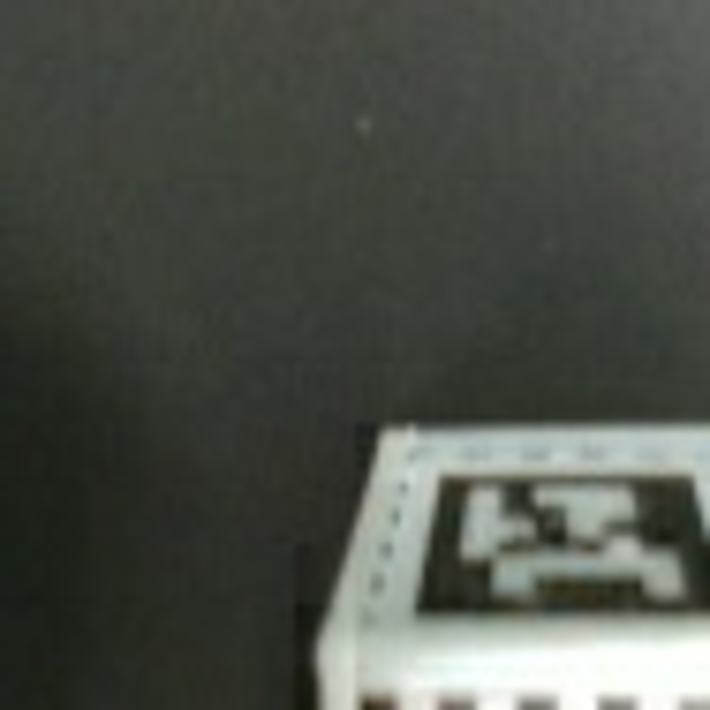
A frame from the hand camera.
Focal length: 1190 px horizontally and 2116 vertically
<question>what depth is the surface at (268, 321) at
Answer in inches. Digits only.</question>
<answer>3.8</answer>
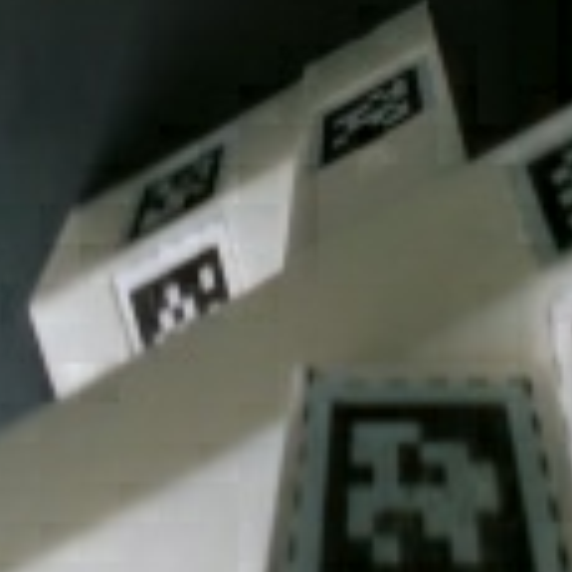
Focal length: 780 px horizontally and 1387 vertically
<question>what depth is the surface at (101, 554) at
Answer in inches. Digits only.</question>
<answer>4.1</answer>
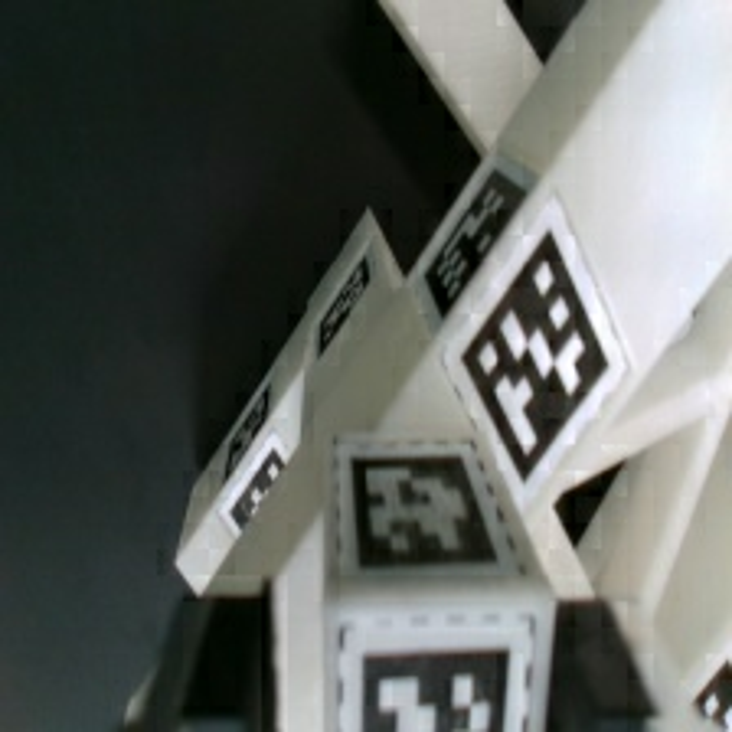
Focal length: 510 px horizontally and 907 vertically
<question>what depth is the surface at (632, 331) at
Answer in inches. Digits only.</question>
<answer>3.7</answer>
